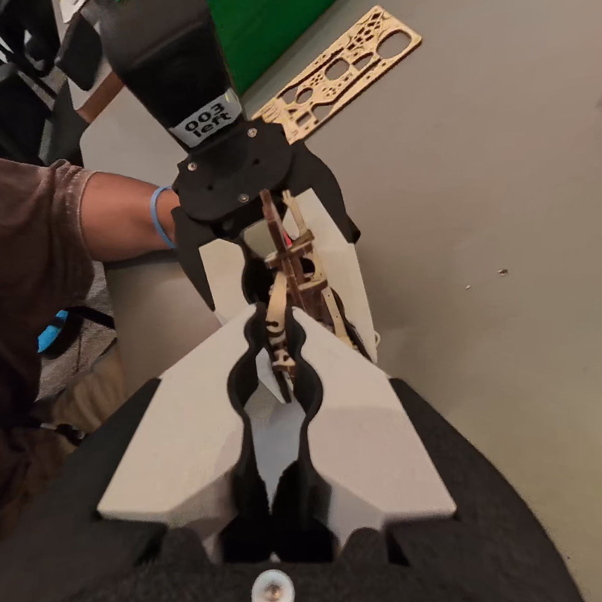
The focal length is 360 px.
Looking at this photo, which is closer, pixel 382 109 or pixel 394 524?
pixel 394 524

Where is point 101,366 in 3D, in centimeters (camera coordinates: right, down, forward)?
(-25.8, 8.7, 43.9)

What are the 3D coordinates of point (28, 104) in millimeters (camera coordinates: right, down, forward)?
(-943, -664, 1278)

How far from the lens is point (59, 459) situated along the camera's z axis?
39.1 cm

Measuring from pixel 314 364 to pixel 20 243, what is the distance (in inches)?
16.96

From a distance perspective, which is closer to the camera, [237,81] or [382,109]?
[382,109]

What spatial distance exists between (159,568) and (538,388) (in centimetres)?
22.7

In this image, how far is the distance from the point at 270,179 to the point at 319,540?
22.9 centimetres

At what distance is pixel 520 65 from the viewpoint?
31.2 centimetres

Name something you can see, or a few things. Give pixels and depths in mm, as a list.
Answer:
- model [296,271]: 162 mm
- punched-out wooden sheet [342,73]: 406 mm
- table [500,382]: 220 mm

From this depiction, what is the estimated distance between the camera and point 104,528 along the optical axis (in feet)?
0.180

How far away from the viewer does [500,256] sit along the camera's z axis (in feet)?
0.832

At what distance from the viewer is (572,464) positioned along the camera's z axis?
0.188 m

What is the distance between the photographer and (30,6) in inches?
50.14

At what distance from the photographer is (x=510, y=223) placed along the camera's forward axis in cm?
26.1

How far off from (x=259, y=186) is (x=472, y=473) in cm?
18.3

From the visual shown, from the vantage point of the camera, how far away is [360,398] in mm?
87
